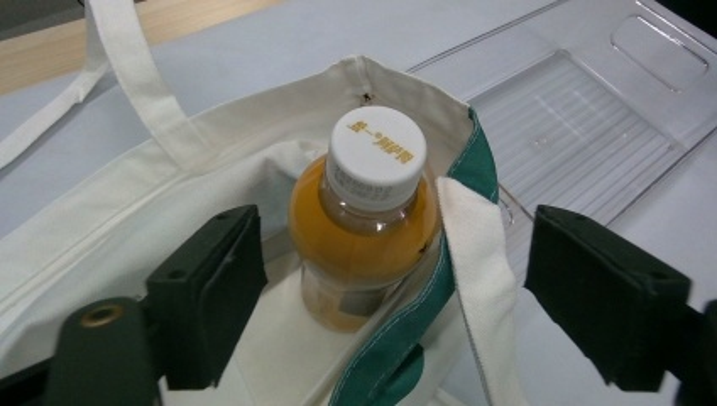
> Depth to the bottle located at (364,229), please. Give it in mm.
124 mm
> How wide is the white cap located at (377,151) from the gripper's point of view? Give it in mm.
28 mm
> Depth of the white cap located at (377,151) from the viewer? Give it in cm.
10.8 cm
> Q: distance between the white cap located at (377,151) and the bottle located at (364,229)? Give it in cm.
2.9 cm
